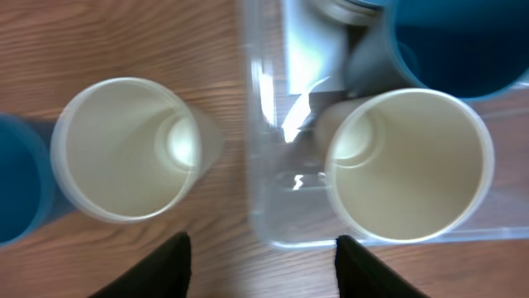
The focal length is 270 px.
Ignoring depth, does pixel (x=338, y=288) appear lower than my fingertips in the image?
yes
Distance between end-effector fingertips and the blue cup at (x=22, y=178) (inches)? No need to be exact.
about 10 inches
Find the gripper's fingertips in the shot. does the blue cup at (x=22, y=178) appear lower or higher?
higher
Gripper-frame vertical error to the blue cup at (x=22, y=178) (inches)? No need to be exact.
down 2 inches
